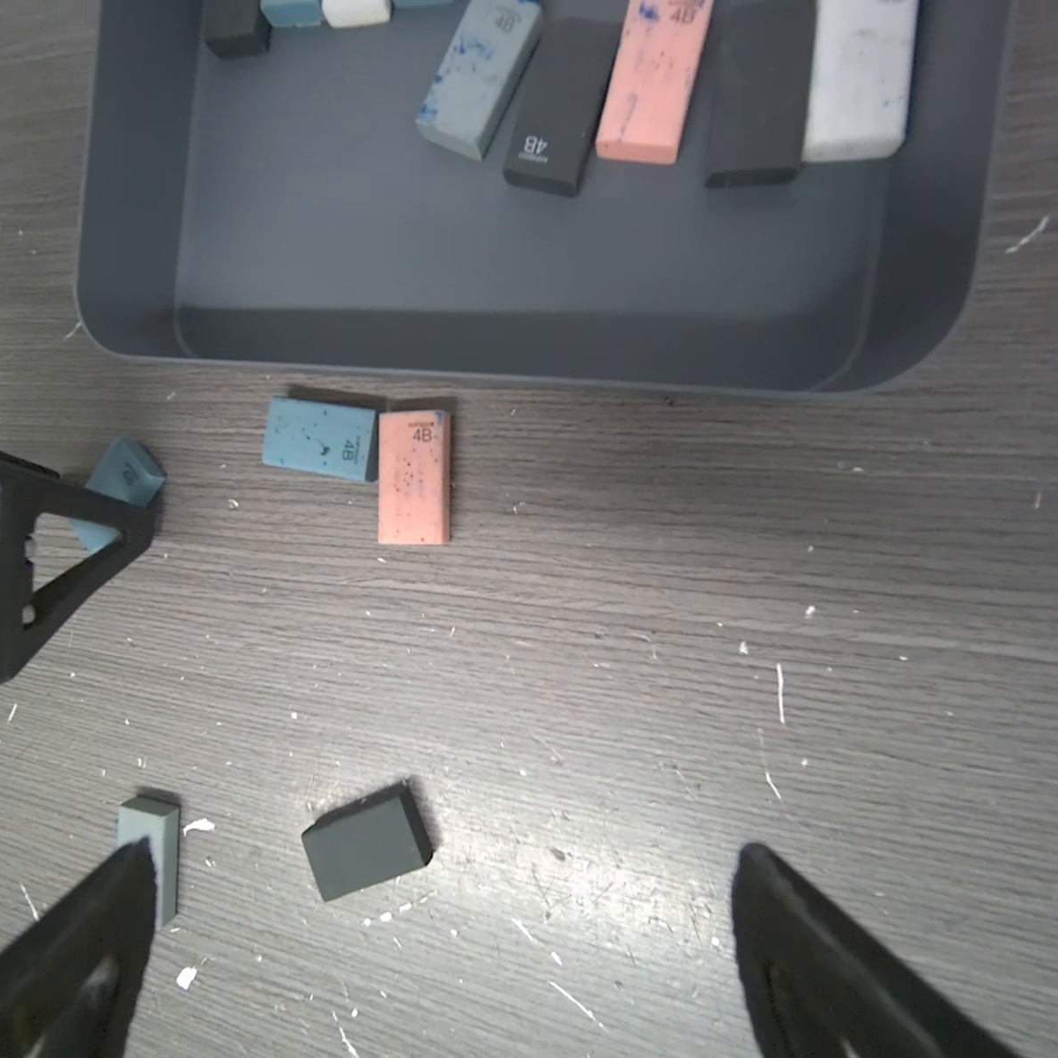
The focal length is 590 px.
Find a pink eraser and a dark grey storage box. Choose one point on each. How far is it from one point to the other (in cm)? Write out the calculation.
Pink eraser: at (413, 477), depth ≈ 20.6 cm
Dark grey storage box: at (552, 274), depth ≈ 20.0 cm
Difference in the image plane ≈ 7.9 cm
Depth difference = 20.6 - 20.0 = 0.6 cm
Total distance = sqrt(difference in the image plane^2 + depth difference^2) = sqrt(7.9^2 + 0.6^2) = 7.9 cm
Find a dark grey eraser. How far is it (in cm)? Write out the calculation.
Pixel: (367, 843)
Edge pixels: (309, 863), (423, 819)
Apparent size = sqrt((423 - 309)^2 + (863 - 819)^2) = 122 px
Real size ≈ 4.6 cm
Distance = focal length * real size / apparent size = 590 * 4.6 / 122 = 22.2 cm
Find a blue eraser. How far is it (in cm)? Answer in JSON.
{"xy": [318, 439], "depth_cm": 21.7}
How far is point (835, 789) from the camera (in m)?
0.176
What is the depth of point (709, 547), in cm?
18.7
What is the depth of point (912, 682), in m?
0.170
